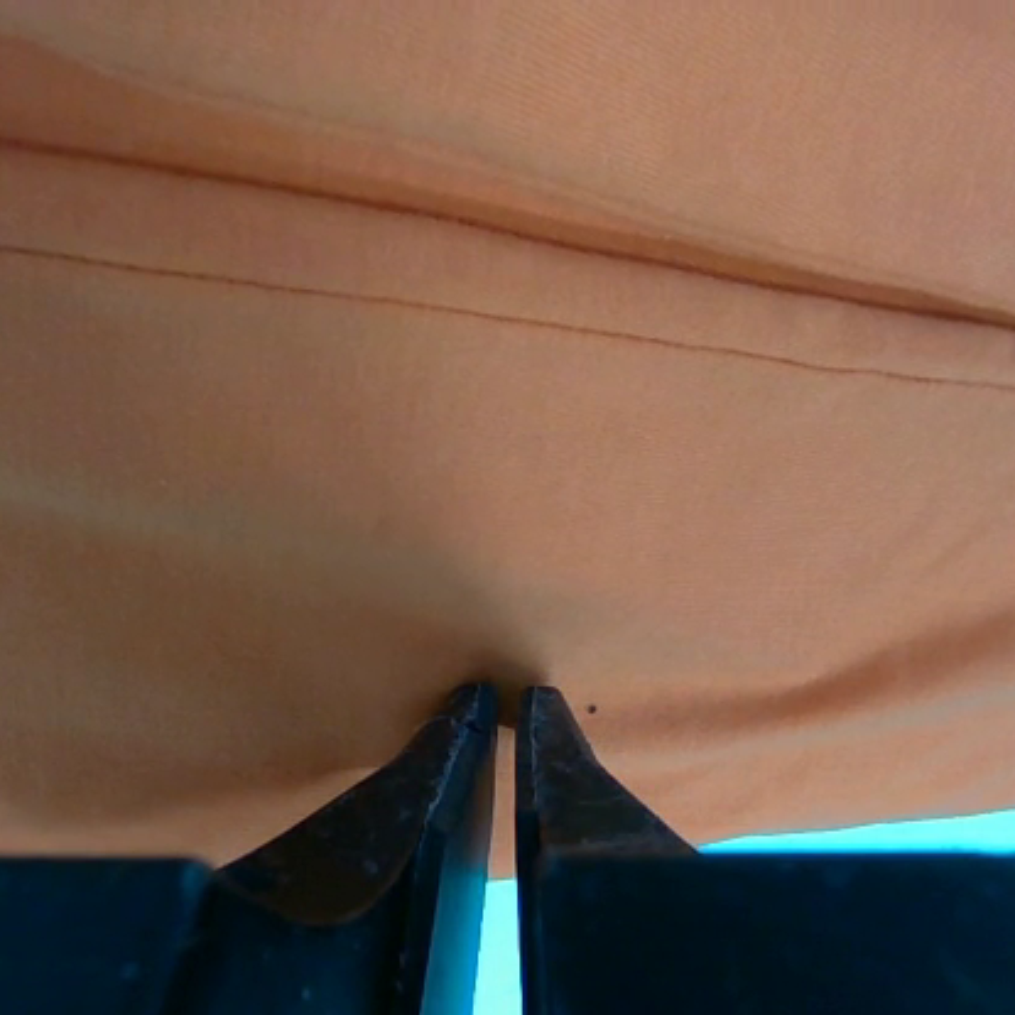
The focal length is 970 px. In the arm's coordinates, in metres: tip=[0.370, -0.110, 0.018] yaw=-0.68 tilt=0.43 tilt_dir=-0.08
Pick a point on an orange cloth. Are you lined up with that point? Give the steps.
Orange cloth: pixel (820, 386)
Going straight down, the gripper lands at: (502, 704)
Offset right in the picture ≈ 0.047 m
Offset up in the picture ≈ 0.047 m
Picture right, in the arm's axes = (cos(yaw), sin(yaw)) = (cos(-0.68), sin(-0.68)) = (0.778, -0.629)
Picture up, in the arm's axes = (-sin(yaw), cos(yaw)) = (0.629, 0.778)
Move = offset right × picture right + offset up × picture up = 0.047 × (0.778, -0.629) + 0.047 × (0.629, 0.778) = (0.066, 0.007) m
New position = tip + move = (0.370, -0.110) + (0.066, 0.007) = (0.436, -0.103) m
Length of the move = √(0.066² + 0.007²) = 0.066 m
Lined up (within 0.02 m)? 0.066 ≥ 0.02, so no
